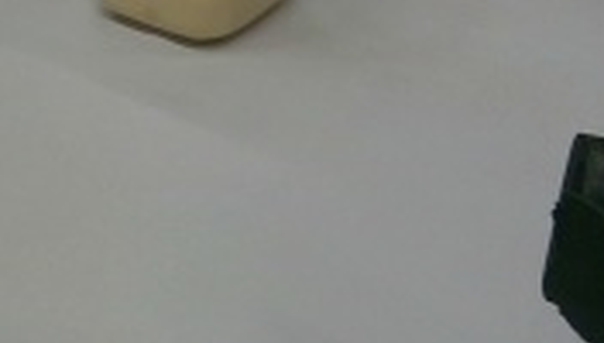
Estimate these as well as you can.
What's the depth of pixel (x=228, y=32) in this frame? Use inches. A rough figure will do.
I'd estimate 13 inches.
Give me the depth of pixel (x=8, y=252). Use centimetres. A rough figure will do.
Looks like 23 centimetres.
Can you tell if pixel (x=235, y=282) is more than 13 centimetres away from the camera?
yes
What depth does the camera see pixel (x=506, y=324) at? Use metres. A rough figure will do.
That's 0.23 metres.
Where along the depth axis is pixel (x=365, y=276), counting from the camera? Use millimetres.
Depth: 235 millimetres.
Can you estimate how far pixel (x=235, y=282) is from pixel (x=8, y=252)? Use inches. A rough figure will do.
About 3 inches.
